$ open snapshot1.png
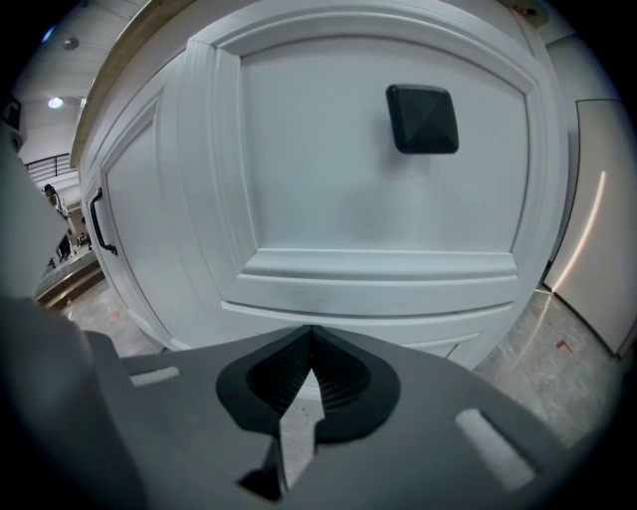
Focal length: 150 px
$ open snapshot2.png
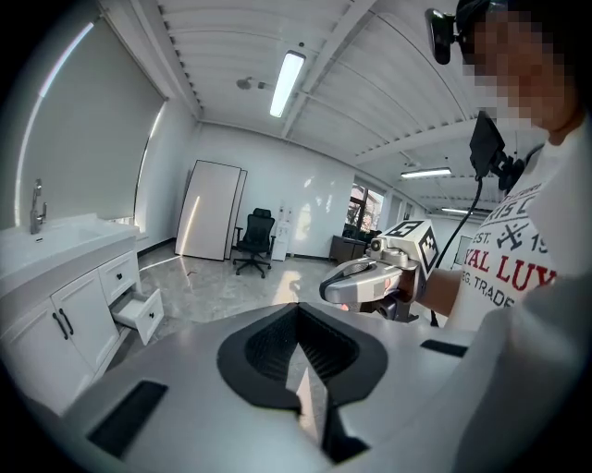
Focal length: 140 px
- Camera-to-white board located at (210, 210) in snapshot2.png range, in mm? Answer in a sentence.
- Along the camera's viewing axis, the white board located at (210, 210) in snapshot2.png is 2322 mm out.
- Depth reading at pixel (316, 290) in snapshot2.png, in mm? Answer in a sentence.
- The range from the camera to pixel (316, 290) in snapshot2.png is 2130 mm.
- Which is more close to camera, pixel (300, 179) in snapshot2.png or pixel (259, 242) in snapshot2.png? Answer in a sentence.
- Of pixel (300, 179) in snapshot2.png and pixel (259, 242) in snapshot2.png, the camera is closer to pixel (259, 242) in snapshot2.png.
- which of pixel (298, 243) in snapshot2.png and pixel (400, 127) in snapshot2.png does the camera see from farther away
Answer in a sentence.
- Between pixel (298, 243) in snapshot2.png and pixel (400, 127) in snapshot2.png, the more distant from the lens is pixel (298, 243) in snapshot2.png.
